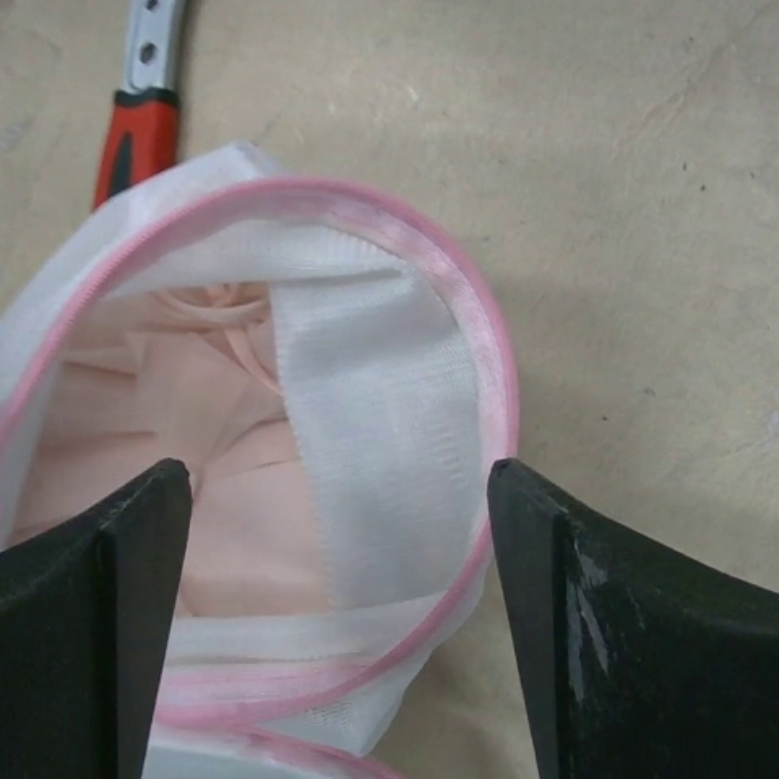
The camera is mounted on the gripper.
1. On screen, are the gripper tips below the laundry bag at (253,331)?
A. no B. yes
B. yes
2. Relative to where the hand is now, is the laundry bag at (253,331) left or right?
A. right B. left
B. left
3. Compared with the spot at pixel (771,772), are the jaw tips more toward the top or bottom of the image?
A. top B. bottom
A. top
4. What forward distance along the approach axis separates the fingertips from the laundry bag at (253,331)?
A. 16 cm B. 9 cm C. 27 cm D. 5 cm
D. 5 cm
